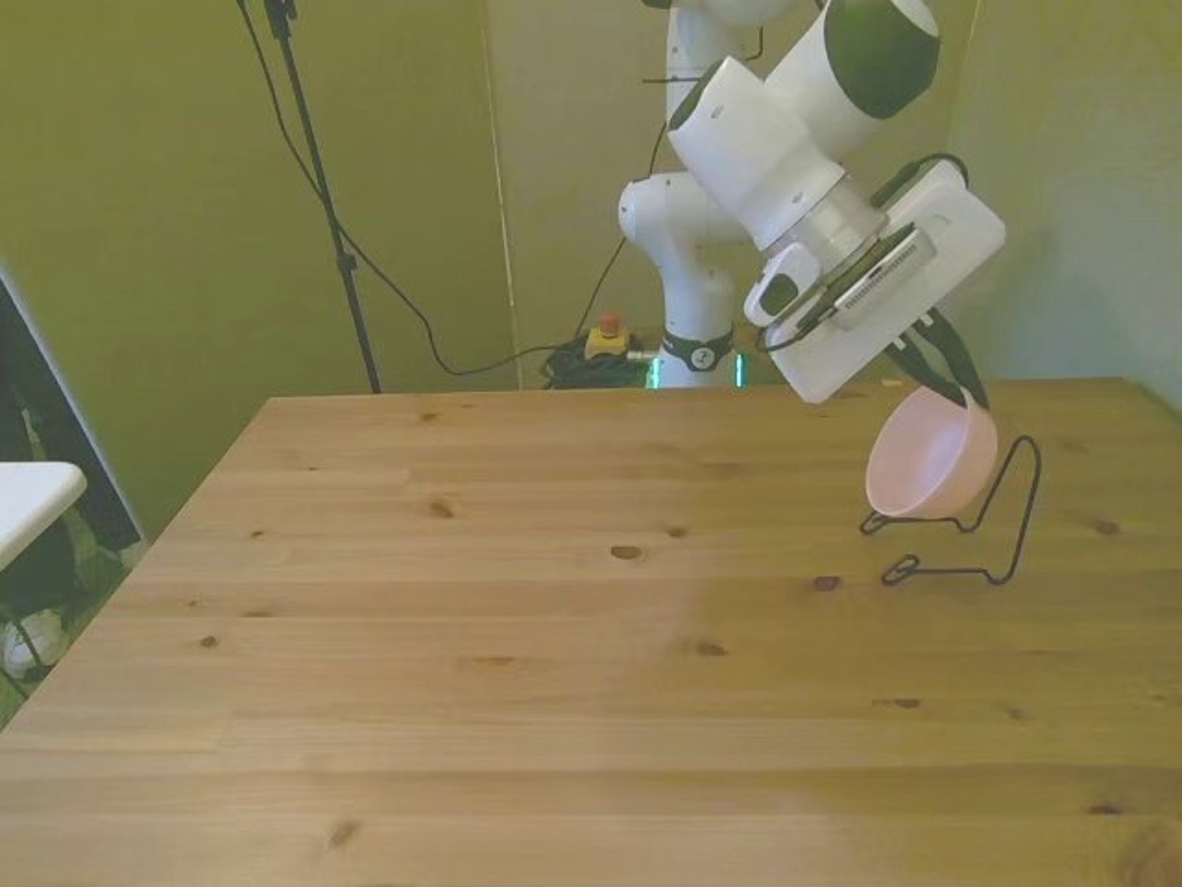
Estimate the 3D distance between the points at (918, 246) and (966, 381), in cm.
11.7
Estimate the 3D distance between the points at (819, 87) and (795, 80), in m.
0.023
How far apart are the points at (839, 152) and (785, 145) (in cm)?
8.9
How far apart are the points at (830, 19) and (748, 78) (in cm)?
7.7
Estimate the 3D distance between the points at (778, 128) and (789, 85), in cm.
6.9
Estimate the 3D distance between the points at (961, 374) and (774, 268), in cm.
17.5
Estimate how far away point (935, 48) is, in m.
0.535
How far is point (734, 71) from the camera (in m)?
0.542
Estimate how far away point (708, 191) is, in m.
0.574
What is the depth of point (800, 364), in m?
0.596
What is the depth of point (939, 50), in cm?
53.9
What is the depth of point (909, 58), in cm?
52.6
